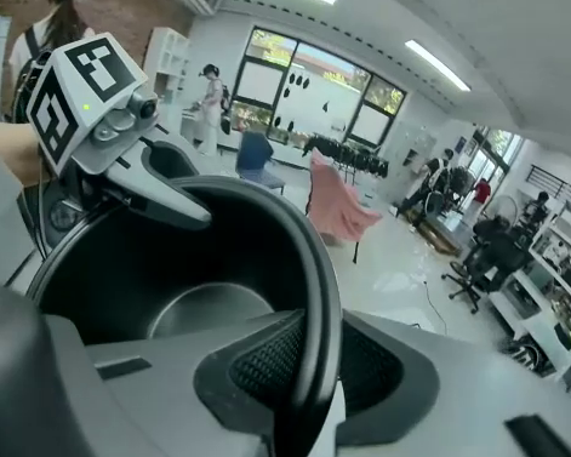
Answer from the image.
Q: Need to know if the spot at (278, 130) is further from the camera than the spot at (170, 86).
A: yes
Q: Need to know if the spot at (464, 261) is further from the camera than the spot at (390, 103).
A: no
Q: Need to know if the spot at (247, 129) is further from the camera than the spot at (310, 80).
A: yes
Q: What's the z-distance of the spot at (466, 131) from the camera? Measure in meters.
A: 3.01 m
